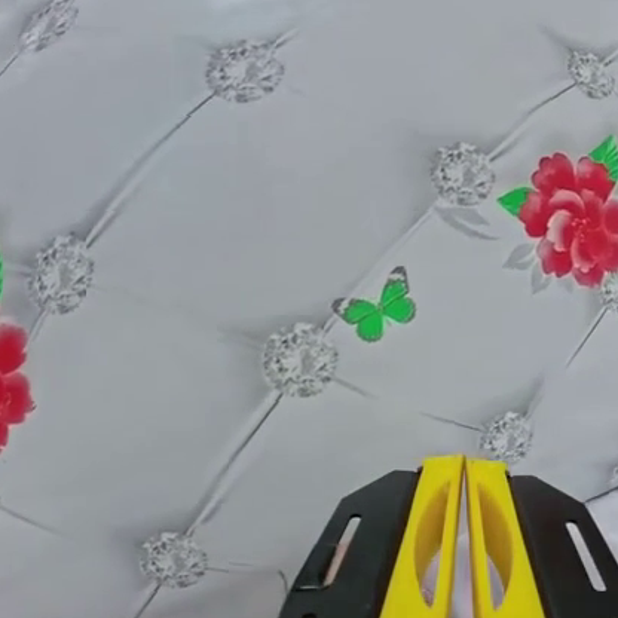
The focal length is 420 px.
### What depth does the camera see the spot at [490, 174] at? Tell me briefly.
The z-distance from the camera to the spot at [490, 174] is 194 millimetres.

### Compute the depth of the spot at [450, 277] in camera coordinates. Tell me briefly.
The estimated depth of the spot at [450, 277] from the camera is 193 millimetres.

### What's the distance from my viewpoint to the spot at [241, 138]? Tell me briefly.
In this image, the depth of the spot at [241, 138] is roughly 184 millimetres.

### What distance separates the spot at [283, 464] from the spot at [229, 167]? Tell me briefly.
The straight-line distance between the spot at [283, 464] and the spot at [229, 167] is 130 millimetres.

### Could you estimate how far the spot at [283, 464] is from the camera? Tell me briefly.
In camera coordinates, the spot at [283, 464] has a depth of 184 millimetres.

### Could you work out the distance between the spot at [490, 174] and the spot at [450, 277]? Tell me briefly.
The real-world distance between the spot at [490, 174] and the spot at [450, 277] is approximately 56 millimetres.

### Q: distance between the spot at [241, 138] and the spot at [164, 351]? Tell me briefly.
From the spot at [241, 138] to the spot at [164, 351] it is 92 millimetres.

